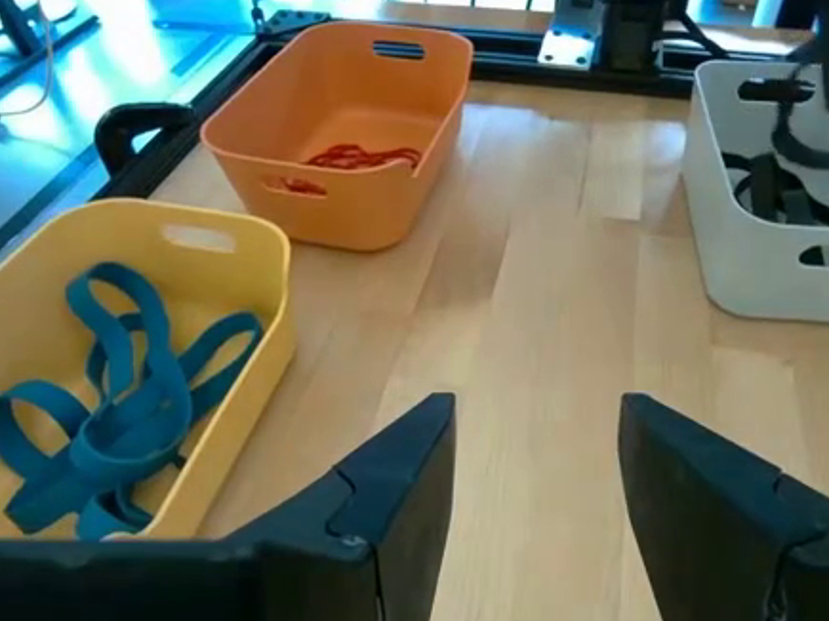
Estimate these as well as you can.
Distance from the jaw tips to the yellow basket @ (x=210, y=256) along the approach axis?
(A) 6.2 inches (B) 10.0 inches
(B)
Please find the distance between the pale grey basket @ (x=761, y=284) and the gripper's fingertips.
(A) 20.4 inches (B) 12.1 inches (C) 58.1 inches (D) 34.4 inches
(B)
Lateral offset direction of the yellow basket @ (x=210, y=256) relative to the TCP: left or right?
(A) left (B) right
(A)
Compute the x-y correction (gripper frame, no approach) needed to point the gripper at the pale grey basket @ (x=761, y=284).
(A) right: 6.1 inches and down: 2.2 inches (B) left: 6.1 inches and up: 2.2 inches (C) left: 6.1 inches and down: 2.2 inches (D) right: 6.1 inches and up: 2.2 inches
(A)
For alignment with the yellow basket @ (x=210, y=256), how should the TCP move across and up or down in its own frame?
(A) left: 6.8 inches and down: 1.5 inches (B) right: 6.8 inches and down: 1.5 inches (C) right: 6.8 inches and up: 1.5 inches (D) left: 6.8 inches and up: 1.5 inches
(A)
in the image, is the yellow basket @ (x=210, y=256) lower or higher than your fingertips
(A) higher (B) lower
(A)
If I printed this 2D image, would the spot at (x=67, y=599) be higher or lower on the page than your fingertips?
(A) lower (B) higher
(A)
